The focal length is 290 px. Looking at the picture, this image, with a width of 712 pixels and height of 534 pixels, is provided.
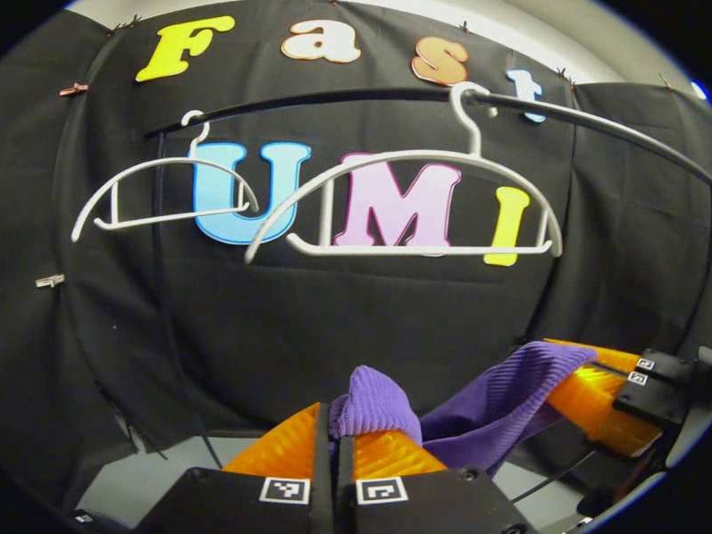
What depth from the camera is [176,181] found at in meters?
0.63

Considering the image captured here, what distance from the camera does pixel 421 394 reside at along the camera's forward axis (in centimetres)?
98.2

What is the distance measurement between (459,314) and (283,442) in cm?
91.0

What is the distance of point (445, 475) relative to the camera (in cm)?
6.3

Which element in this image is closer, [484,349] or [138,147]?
[138,147]

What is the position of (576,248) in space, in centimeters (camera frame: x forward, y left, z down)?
(88.6, -88.3, -8.3)

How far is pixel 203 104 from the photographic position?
57.5 cm

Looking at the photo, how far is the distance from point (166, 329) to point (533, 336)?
4.254 ft

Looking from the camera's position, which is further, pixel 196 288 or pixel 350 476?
pixel 196 288

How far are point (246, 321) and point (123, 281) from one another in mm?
442

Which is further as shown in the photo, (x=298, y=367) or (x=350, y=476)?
(x=298, y=367)

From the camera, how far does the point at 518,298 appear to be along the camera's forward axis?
956 millimetres

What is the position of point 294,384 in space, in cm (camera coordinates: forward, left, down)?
(87.0, 20.1, 45.0)

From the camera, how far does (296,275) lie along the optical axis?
773 millimetres

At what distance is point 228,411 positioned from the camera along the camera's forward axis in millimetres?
855

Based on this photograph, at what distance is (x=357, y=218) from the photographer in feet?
2.50

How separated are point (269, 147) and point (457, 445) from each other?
0.76 m
